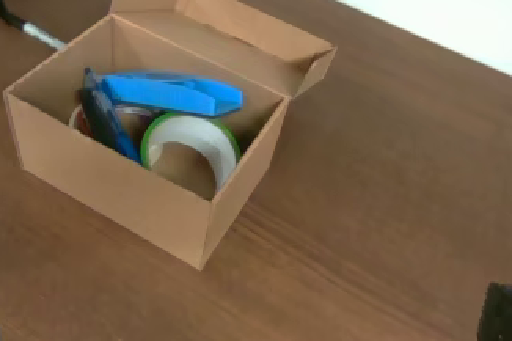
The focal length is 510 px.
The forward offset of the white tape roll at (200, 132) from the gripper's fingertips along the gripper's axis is 342 mm.
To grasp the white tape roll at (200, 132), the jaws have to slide left.
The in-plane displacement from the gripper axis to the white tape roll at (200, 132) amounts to 40 mm to the left and 129 mm down.
